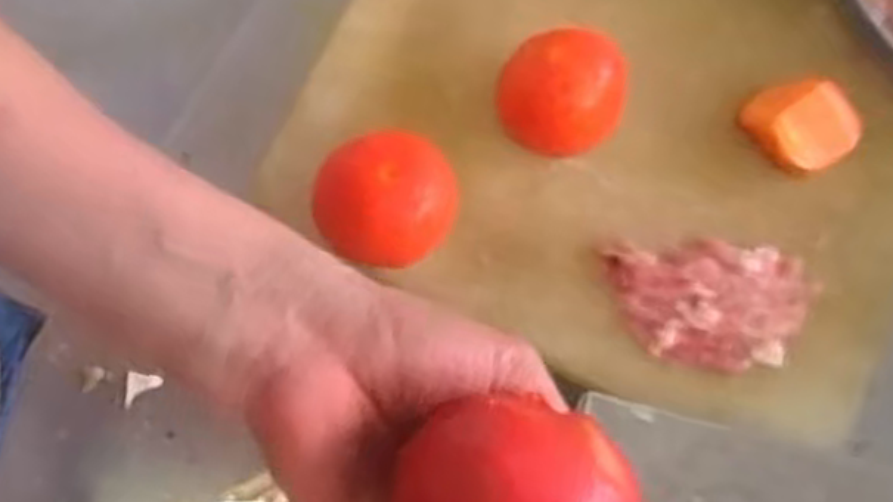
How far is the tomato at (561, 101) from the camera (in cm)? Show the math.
Endpoints: (561, 25), (561, 160)
Actual size ≈ 6.3 cm
Size in pixels = 160 − 25 = 135 px
Focal length ≈ 1160 px
Depth = focal length × actual size ÷ size in pixels = 1160 × 6.3 ÷ 135 = 54.1 cm
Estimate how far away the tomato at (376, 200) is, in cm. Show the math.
Endpoints: (310, 200), (459, 200)
Actual size ≈ 6.8 cm
Size in pixels = 459 − 310 = 149 px
Depth = focal length × actual size ÷ size in pixels = 1160 × 6.8 ÷ 149 = 52.9 cm
